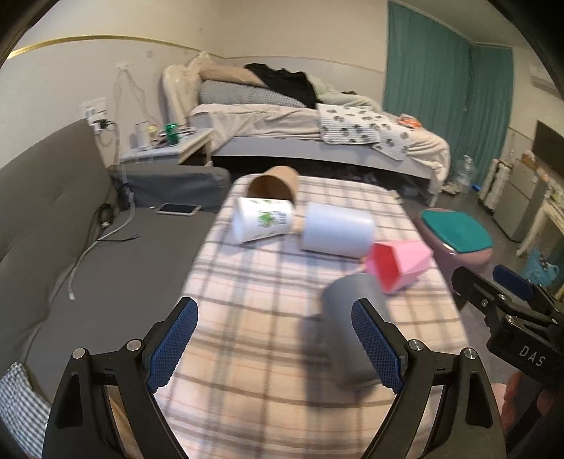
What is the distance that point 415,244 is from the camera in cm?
25.7

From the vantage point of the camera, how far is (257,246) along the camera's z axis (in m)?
0.33

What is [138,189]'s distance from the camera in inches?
29.32

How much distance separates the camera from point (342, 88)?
84.50 inches

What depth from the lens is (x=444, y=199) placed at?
65.80 inches

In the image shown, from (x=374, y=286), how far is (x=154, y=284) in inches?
20.18

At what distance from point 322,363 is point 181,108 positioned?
1.60 meters

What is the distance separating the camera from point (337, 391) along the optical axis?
0.17 metres

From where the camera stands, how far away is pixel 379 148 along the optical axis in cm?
124.3

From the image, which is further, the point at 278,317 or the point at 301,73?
the point at 301,73

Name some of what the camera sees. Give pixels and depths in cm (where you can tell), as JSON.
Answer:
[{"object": "printed white cup", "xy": [263, 221], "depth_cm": 30.3}, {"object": "plaid table", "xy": [254, 318], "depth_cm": 23.6}, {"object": "brown cup", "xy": [273, 184], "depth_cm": 35.8}, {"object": "grey sofa", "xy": [71, 254]}, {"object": "pink cup", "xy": [400, 265], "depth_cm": 22.6}]

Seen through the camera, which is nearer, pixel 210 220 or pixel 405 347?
pixel 405 347

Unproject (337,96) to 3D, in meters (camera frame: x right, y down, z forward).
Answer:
(0.531, -1.201, 1.452)

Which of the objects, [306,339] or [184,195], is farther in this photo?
[184,195]

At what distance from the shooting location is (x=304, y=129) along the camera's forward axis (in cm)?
126.7

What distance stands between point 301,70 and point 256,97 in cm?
141.1

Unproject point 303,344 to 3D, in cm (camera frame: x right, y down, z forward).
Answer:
(3.1, 10.9, 21.3)

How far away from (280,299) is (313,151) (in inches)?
50.54
